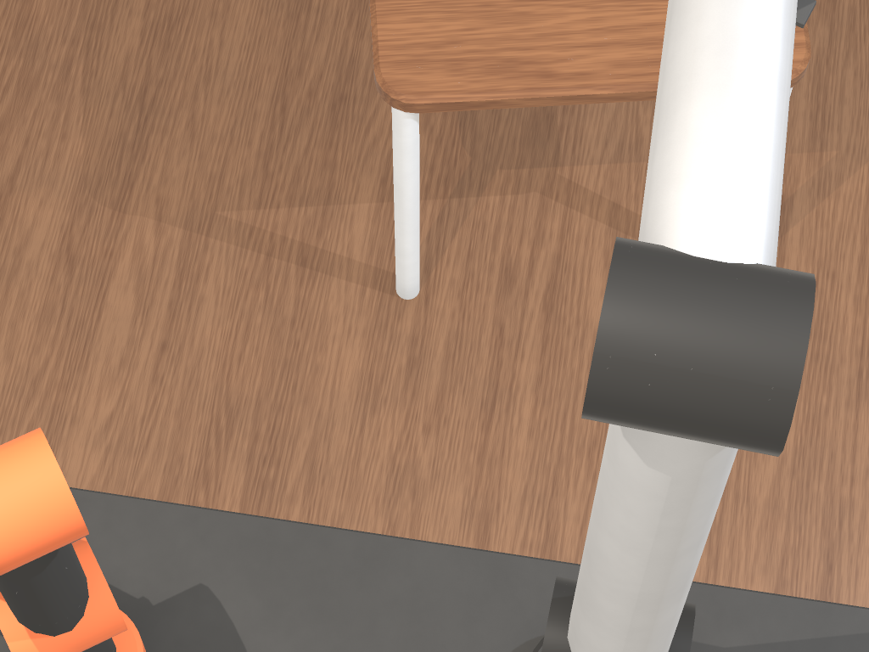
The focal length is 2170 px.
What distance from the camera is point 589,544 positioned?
1303 millimetres

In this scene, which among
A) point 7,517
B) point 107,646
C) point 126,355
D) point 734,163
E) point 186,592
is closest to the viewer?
point 734,163

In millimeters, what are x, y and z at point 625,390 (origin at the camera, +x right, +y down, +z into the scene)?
(91, 31, 1037)

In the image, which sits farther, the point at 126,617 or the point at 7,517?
the point at 126,617

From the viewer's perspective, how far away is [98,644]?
1.535 metres

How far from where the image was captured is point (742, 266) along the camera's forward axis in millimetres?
1054

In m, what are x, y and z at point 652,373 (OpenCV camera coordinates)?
(0.103, 0.022, 1.030)

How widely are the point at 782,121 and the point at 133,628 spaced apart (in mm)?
717

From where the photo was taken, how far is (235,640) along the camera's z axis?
1.648 meters

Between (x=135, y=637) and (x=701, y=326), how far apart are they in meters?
0.722

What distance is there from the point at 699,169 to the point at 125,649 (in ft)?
2.327

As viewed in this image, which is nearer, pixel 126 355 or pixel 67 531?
pixel 67 531

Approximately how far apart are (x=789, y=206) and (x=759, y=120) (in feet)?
5.019

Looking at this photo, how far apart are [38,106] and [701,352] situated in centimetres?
178.0

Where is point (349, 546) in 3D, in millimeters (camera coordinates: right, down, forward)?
(-66, 171, 1681)

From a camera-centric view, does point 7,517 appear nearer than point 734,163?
No

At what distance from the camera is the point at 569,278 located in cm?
257.5

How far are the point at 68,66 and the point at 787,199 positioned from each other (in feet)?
2.956

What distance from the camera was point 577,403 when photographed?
98.69 inches

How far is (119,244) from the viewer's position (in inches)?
102.04

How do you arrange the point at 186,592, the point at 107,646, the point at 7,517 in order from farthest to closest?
1. the point at 186,592
2. the point at 107,646
3. the point at 7,517

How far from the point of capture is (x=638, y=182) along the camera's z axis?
263.1 cm

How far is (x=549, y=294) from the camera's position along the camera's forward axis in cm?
256.7
